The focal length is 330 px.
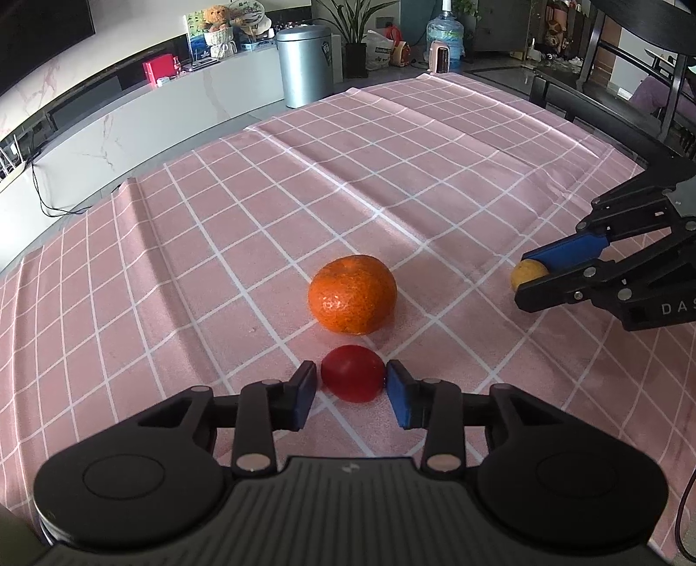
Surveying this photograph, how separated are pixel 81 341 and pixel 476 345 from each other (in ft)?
0.908

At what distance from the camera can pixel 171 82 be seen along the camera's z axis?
1.023m

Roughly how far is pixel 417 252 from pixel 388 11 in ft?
7.917

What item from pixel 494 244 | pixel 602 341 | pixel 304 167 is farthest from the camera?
pixel 304 167

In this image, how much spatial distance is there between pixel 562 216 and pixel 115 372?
0.378 metres

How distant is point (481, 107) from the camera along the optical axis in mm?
397

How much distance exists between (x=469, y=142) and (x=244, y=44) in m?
1.539

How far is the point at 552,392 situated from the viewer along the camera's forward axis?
15.5 centimetres

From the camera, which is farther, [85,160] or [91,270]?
[85,160]

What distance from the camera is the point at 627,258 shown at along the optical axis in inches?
4.30

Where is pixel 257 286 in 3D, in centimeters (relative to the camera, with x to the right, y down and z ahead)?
(-6.1, -0.3, 20.8)

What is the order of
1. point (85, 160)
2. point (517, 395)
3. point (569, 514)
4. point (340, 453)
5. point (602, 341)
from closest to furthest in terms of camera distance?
point (569, 514)
point (517, 395)
point (340, 453)
point (602, 341)
point (85, 160)

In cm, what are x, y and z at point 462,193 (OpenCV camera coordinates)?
(9.7, -8.4, 26.1)

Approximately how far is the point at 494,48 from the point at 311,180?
3056mm

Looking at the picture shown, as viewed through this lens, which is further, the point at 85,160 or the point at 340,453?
the point at 85,160

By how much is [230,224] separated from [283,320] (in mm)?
106

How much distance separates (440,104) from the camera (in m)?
0.395

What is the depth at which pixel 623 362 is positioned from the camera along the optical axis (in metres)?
0.159

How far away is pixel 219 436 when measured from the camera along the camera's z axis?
0.478 ft

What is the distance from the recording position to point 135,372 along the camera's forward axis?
169 mm

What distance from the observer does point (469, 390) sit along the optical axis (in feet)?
0.527

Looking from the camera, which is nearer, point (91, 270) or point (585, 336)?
point (585, 336)

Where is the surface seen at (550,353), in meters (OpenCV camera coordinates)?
(0.123, 0.038, 0.170)
